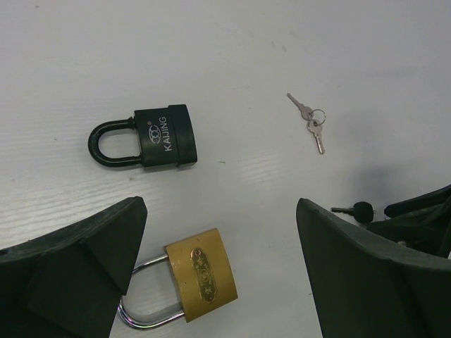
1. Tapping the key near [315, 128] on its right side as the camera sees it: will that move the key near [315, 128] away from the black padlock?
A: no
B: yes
A: no
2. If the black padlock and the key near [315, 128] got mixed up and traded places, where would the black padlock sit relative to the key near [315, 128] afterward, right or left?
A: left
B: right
B: right
